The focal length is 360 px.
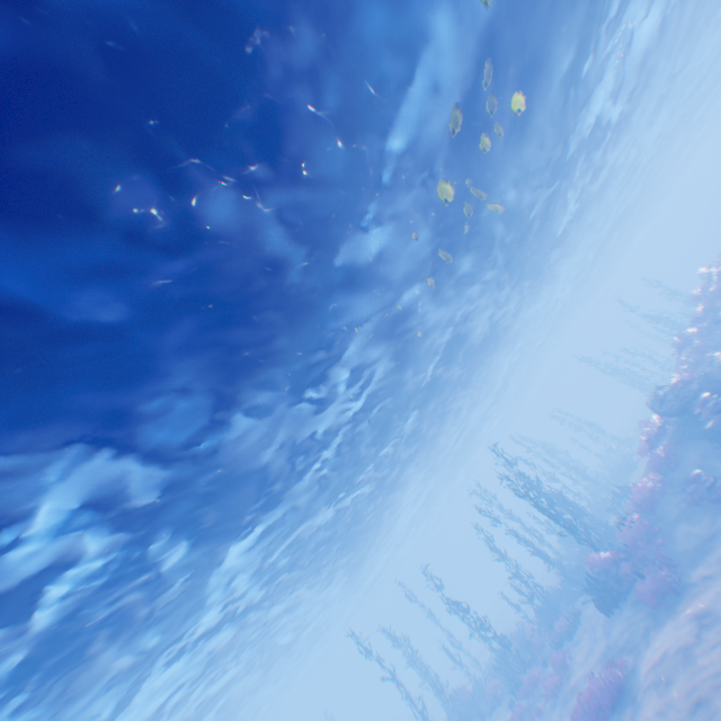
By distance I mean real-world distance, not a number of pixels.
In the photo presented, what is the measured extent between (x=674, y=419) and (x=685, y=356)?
15.6 ft

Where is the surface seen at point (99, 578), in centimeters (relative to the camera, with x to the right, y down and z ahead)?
(-708, 591, 978)

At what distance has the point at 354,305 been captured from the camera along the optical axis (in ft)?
37.9

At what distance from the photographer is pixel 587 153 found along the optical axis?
779 inches

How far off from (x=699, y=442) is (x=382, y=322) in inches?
599

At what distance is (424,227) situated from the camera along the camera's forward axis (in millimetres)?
12000

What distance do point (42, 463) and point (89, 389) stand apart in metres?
1.74

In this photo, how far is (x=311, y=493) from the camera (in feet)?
57.2

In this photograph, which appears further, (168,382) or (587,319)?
(587,319)

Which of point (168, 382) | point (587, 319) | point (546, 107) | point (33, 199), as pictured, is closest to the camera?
point (33, 199)

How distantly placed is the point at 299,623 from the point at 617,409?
5725 centimetres

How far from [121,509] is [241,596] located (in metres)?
12.2

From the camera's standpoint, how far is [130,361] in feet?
23.1

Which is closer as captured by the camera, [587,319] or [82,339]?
[82,339]

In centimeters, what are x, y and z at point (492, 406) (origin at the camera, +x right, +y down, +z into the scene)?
(1641, 566, 4469)

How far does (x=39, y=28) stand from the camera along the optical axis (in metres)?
4.10

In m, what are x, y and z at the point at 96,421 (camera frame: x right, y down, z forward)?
(-5.30, 1.23, 7.23)

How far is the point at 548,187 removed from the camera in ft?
59.8

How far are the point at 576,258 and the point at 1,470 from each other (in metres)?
38.8

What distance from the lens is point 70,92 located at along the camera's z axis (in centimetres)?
454

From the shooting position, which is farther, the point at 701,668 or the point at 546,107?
the point at 546,107

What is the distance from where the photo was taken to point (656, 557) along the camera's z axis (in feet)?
45.0

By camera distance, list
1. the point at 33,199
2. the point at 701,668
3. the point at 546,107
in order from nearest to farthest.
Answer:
the point at 33,199 → the point at 701,668 → the point at 546,107
